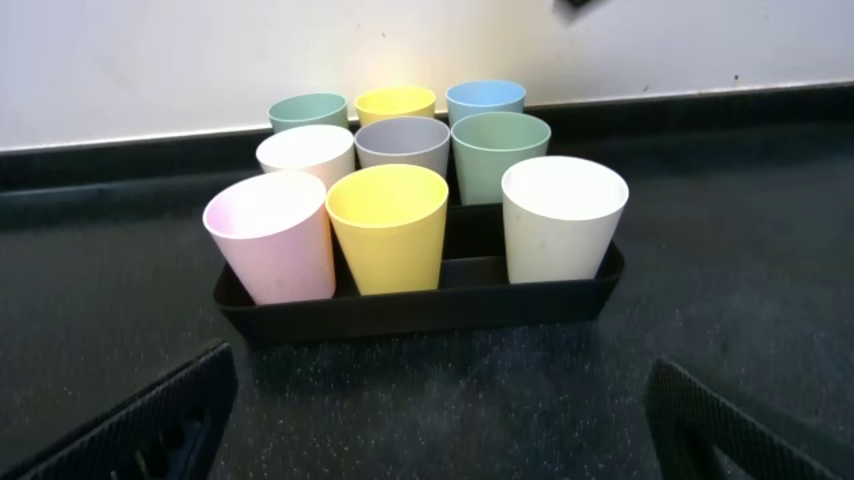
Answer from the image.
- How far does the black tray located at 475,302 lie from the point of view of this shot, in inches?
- It's roughly 10.6 in from the lens.
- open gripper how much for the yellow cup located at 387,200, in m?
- I'd estimate 0.063 m.
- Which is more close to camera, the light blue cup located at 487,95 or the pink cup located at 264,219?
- The nearer one is the pink cup.
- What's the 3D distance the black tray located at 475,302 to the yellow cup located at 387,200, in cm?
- About 9.3 cm apart.
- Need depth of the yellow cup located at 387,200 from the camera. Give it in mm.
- The yellow cup located at 387,200 sits about 302 mm away.
